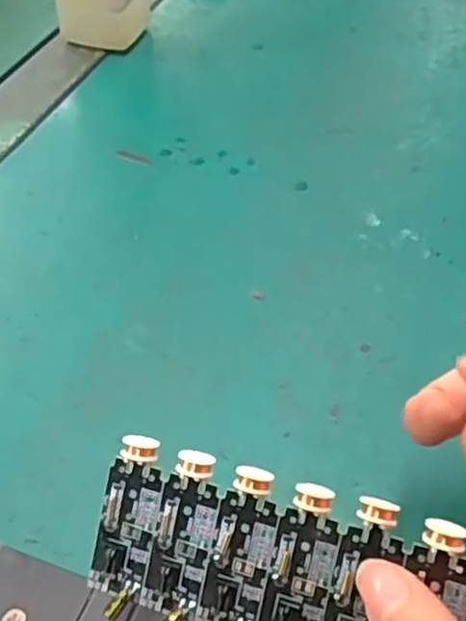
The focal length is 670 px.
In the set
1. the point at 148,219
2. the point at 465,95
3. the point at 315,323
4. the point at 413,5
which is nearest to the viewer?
the point at 315,323

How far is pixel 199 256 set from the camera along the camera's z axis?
0.345m

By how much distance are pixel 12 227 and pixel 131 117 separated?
11.8 centimetres

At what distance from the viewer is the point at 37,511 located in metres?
0.252

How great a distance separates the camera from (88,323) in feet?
1.033

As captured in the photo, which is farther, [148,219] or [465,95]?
[465,95]

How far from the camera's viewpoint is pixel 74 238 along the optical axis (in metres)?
0.356

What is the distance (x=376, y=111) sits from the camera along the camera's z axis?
0.436 m

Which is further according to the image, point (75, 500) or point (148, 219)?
point (148, 219)

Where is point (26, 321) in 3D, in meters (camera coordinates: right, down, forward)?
(-0.097, 0.005, 0.315)

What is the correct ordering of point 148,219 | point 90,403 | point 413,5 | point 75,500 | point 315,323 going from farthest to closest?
point 413,5
point 148,219
point 315,323
point 90,403
point 75,500

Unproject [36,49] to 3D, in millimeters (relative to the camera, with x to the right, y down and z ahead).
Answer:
(-140, -186, 485)

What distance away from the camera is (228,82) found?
1.519 ft

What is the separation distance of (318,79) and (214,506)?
1.146 feet

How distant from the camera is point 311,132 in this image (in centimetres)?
41.4

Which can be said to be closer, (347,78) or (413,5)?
(347,78)

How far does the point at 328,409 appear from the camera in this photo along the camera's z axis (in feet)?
0.925

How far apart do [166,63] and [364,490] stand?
0.346 m

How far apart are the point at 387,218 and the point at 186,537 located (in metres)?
0.239

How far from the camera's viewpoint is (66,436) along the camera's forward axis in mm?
273

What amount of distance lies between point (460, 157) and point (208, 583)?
0.314m

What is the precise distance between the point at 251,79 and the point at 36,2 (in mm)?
202

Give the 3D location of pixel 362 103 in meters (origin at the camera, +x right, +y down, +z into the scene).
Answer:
(0.084, -0.133, 0.437)
